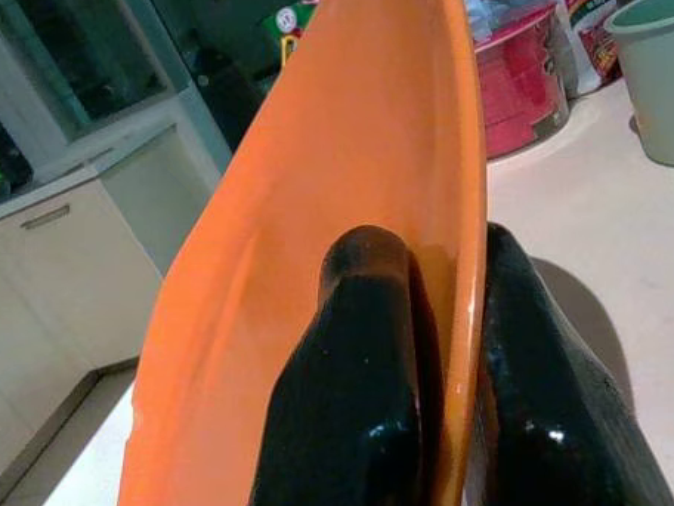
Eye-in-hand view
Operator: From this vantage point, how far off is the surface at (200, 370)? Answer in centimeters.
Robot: 24.8 centimeters
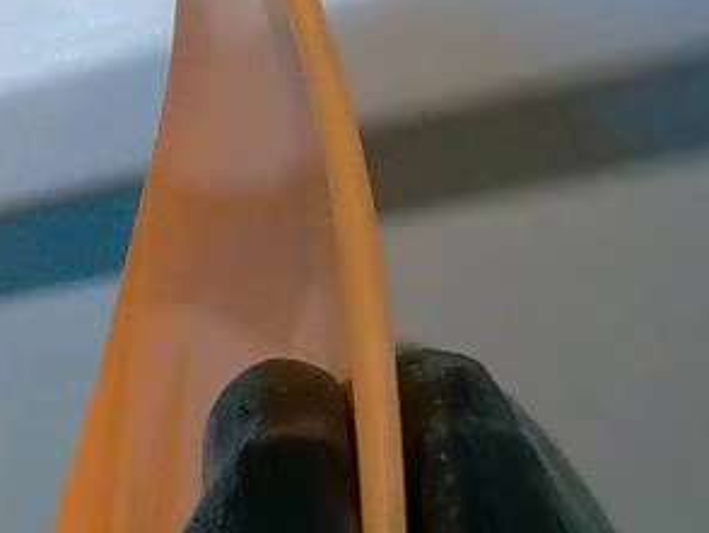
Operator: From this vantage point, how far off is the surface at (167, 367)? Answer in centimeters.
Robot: 20.7 centimeters
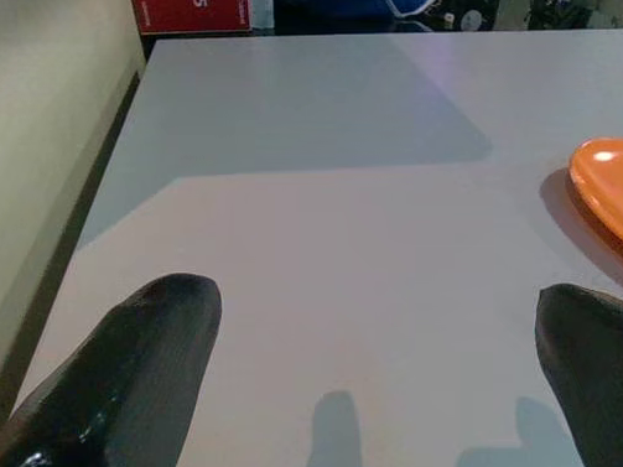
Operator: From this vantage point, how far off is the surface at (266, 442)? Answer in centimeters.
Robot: 19.2 centimeters
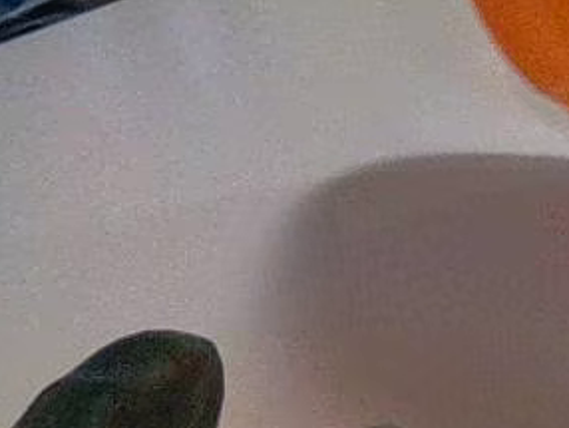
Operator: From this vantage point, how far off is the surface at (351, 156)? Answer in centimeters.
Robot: 25.0 centimeters
